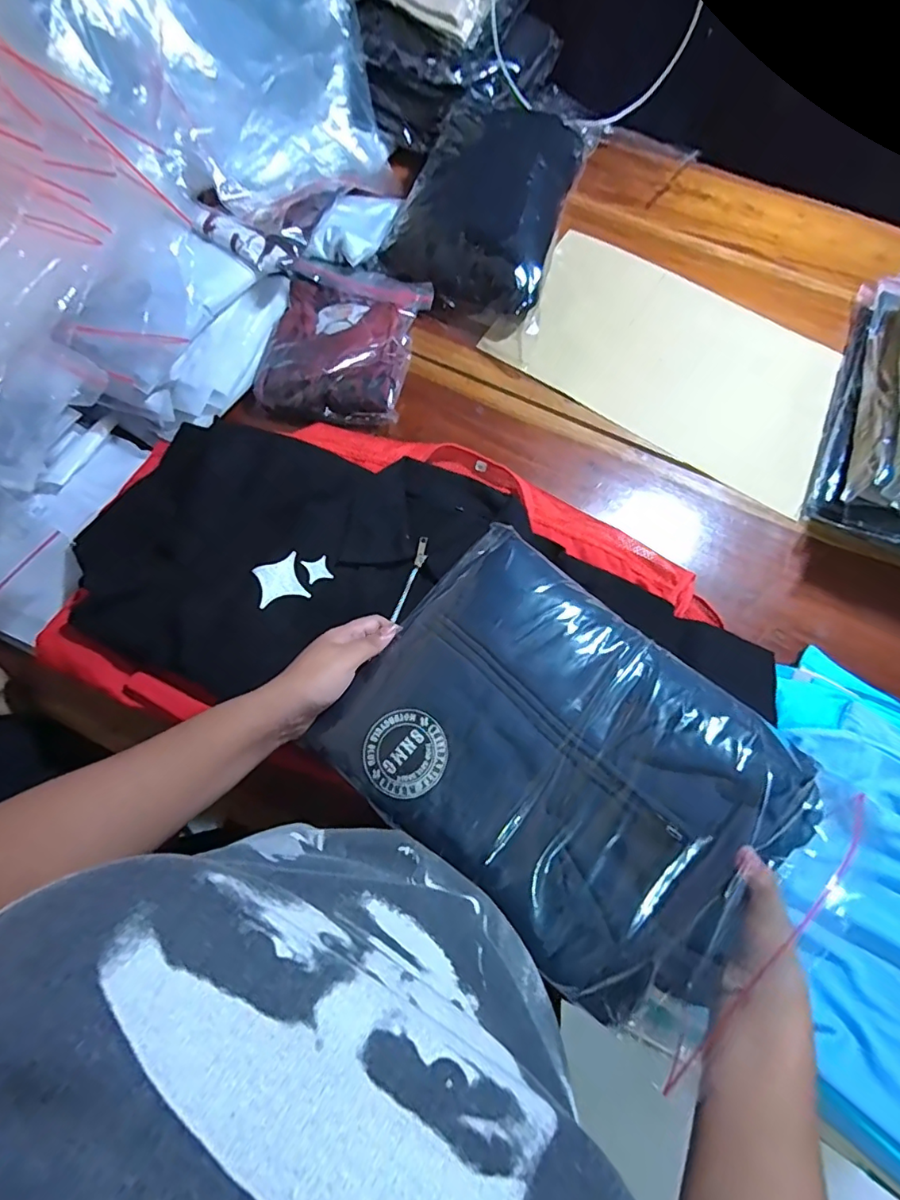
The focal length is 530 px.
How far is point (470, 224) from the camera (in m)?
0.655
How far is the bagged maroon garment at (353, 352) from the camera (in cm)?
65.9
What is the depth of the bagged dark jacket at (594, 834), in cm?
40.8
